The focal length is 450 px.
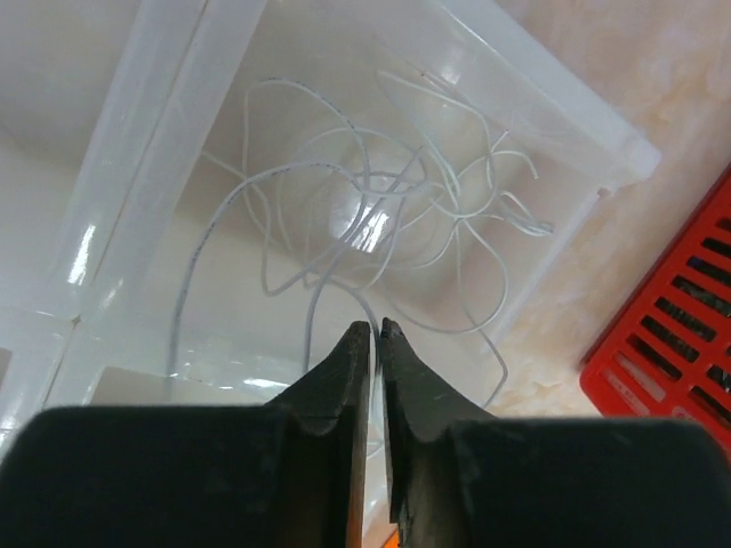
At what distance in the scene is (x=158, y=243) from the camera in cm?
11.3

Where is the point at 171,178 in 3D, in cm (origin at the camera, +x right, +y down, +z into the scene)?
(-4.8, -2.3, 10.7)

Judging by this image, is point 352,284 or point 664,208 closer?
point 352,284

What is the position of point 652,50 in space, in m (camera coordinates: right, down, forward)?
(0.140, -0.111, 0.219)

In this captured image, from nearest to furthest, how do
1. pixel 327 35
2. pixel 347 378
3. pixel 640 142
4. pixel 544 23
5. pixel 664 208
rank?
1. pixel 347 378
2. pixel 640 142
3. pixel 327 35
4. pixel 544 23
5. pixel 664 208

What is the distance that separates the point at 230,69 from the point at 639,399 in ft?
0.93

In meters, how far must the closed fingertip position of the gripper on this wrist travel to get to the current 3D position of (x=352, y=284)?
0.08

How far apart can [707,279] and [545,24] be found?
172 millimetres

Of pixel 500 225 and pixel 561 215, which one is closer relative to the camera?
pixel 561 215

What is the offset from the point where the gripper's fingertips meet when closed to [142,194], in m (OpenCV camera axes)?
(-0.056, -0.038, -0.043)

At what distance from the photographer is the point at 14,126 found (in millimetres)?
155

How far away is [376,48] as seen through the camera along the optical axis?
7.03 inches

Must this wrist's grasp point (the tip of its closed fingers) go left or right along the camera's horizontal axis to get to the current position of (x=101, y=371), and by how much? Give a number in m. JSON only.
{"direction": "left", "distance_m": 0.075}

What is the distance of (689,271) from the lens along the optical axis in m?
0.26

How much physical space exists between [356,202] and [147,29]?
12.4 cm

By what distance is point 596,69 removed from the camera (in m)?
0.21

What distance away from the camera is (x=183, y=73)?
0.10m

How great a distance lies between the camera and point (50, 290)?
0.356 ft

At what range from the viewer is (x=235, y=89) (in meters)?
0.17

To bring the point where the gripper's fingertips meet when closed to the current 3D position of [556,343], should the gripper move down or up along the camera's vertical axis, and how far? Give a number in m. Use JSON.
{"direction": "down", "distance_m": 0.027}

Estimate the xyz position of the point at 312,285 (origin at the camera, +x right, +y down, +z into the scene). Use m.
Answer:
(-0.029, 0.005, 0.219)

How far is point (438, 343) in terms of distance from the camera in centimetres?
23.6

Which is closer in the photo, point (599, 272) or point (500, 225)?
point (500, 225)

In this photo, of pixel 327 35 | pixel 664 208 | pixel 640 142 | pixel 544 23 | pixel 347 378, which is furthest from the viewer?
pixel 664 208

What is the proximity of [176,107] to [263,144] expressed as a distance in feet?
0.28

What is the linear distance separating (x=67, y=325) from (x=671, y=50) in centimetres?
28.3

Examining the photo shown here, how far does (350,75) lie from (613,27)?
0.13m
